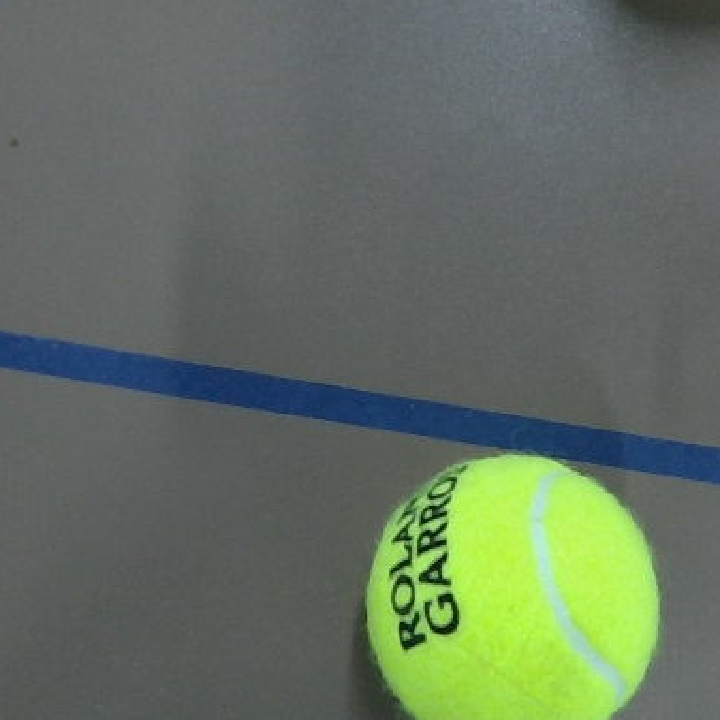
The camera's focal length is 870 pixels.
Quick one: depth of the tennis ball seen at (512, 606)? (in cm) 17.8
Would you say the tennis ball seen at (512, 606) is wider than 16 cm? no
